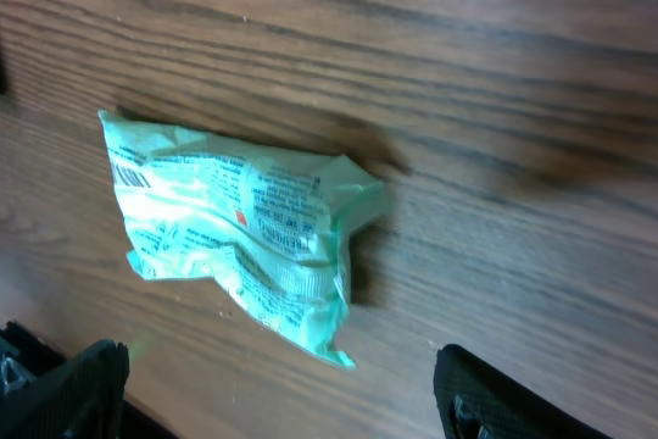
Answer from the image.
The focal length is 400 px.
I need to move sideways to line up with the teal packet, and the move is 1.5 cm left.
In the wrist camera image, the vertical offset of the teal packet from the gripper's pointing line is 1.8 cm up.
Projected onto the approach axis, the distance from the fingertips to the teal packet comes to 4.9 cm.
